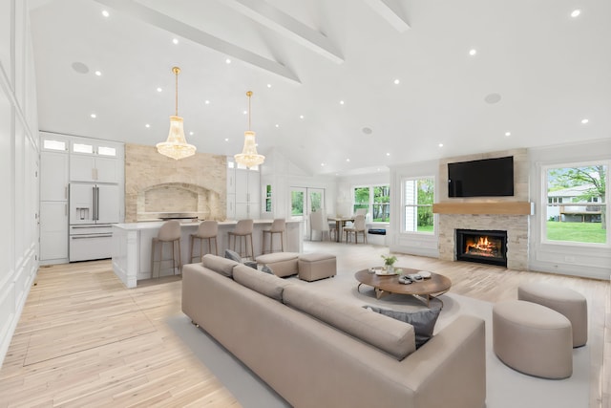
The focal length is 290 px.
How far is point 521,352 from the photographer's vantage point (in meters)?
2.21

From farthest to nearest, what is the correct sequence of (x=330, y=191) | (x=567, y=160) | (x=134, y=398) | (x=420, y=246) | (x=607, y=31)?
(x=330, y=191) > (x=420, y=246) > (x=567, y=160) > (x=607, y=31) > (x=134, y=398)

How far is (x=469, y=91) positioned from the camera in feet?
15.7

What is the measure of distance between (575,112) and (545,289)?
3464 millimetres

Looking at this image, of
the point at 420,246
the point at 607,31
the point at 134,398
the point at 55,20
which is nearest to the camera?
the point at 134,398

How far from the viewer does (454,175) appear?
6719 millimetres

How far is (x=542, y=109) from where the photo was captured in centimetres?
471

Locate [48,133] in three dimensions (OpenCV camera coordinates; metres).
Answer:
(-5.62, -1.54, 6.23)

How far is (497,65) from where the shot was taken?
418 cm

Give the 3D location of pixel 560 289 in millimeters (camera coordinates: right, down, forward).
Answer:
(2591, 862, 2895)

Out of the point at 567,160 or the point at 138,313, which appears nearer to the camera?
the point at 138,313

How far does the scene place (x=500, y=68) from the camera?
4211 mm

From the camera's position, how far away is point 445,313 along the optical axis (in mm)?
3434

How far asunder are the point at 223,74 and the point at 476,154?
576cm

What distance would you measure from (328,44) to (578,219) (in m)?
5.66

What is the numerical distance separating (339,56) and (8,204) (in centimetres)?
465

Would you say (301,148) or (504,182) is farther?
(301,148)

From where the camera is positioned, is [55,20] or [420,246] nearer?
[55,20]

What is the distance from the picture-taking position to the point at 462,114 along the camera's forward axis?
5.32m

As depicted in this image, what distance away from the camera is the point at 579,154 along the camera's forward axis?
5.34 metres

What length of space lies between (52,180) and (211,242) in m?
3.75

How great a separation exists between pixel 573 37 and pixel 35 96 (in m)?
8.48

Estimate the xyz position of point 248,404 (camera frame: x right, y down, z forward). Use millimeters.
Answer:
(-374, 1321, 1880)
